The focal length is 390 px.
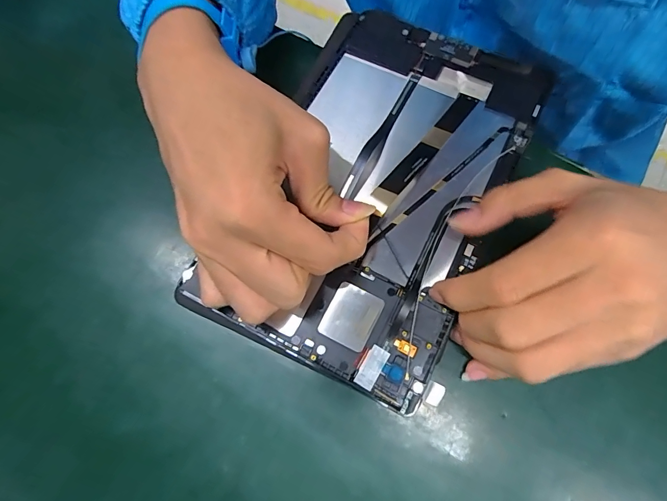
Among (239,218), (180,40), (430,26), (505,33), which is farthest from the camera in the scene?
(430,26)

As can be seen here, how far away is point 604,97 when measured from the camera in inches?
9.25

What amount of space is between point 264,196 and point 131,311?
0.145 metres

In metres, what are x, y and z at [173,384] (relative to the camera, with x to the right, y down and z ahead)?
(-0.093, 0.078, 0.247)

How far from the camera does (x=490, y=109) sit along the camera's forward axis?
0.827 feet

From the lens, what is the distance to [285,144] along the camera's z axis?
19.6cm

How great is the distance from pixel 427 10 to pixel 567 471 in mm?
325

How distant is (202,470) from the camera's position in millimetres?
231

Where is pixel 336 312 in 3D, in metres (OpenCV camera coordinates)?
(0.003, 0.034, 0.223)

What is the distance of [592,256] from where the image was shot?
152mm

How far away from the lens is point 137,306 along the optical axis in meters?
0.265

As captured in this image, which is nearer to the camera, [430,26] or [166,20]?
[166,20]

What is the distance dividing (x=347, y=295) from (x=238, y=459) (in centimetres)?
10.7

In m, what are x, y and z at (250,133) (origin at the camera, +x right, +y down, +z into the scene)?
(-0.038, -0.055, 0.183)

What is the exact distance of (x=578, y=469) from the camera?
8.13 inches

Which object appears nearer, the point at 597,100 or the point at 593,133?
the point at 597,100

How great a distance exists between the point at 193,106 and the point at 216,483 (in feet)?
0.653

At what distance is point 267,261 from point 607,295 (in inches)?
5.89

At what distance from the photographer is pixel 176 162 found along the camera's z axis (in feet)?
0.620

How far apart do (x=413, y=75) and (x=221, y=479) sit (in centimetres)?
27.6

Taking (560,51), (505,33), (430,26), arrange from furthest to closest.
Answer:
(430,26) → (505,33) → (560,51)

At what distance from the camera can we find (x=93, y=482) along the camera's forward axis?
0.233 metres
